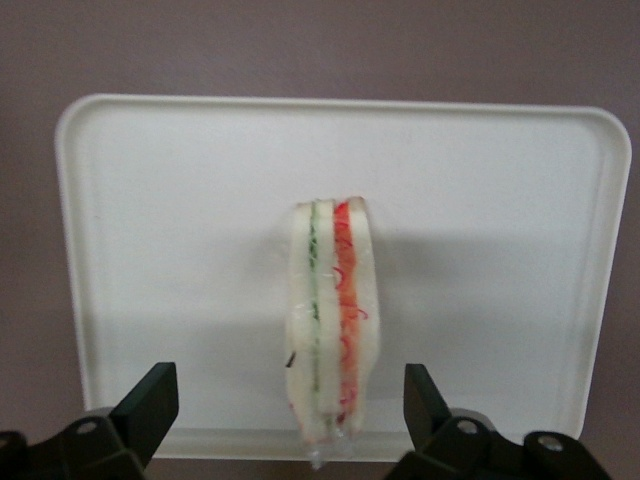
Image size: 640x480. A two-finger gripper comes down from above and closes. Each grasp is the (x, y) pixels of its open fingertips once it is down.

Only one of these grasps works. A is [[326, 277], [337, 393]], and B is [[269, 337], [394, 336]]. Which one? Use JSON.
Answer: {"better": "B", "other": "too_narrow"}

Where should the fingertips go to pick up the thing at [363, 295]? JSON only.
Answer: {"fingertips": [[272, 326], [392, 324]]}

